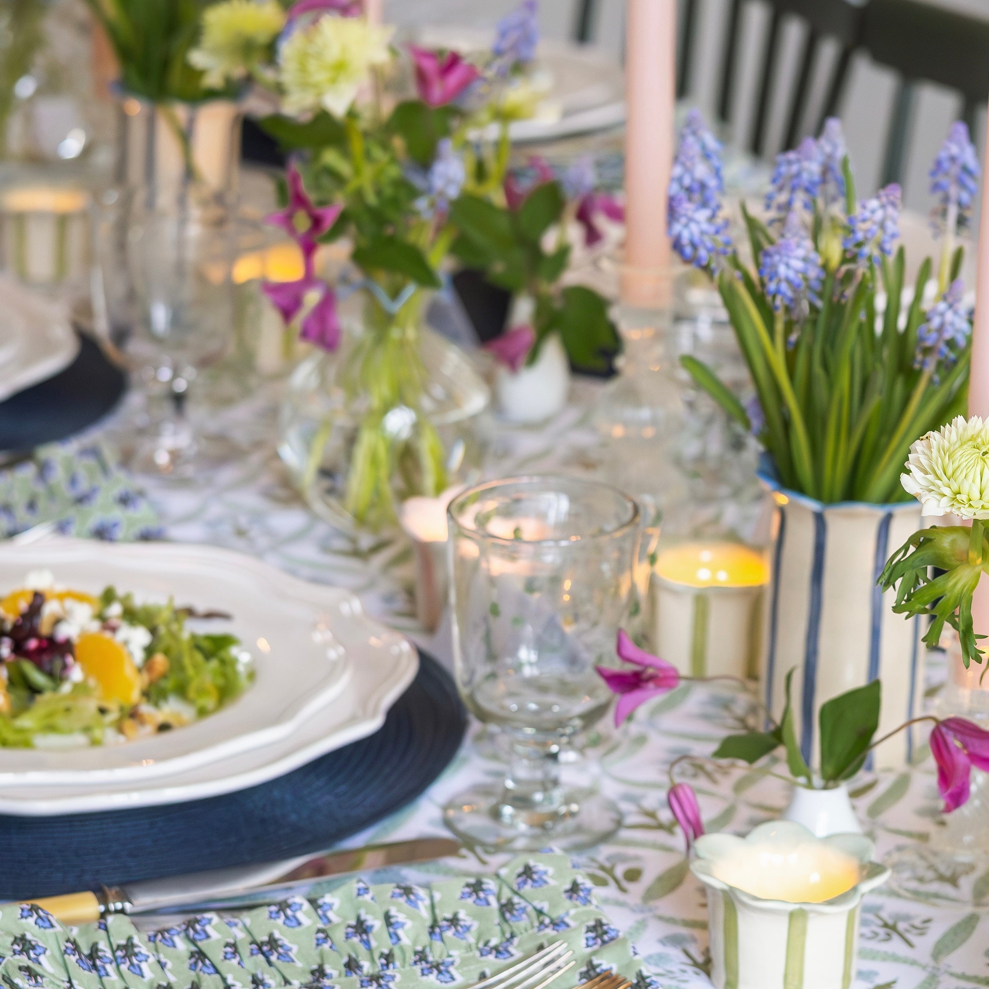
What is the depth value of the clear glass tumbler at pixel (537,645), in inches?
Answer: 43.1
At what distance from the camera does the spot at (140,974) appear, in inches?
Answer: 38.5
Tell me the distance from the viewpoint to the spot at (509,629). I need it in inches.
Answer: 42.9
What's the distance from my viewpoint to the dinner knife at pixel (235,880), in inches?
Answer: 41.8
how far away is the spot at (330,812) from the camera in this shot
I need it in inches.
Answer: 43.1
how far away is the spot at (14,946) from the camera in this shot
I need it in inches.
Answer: 38.1
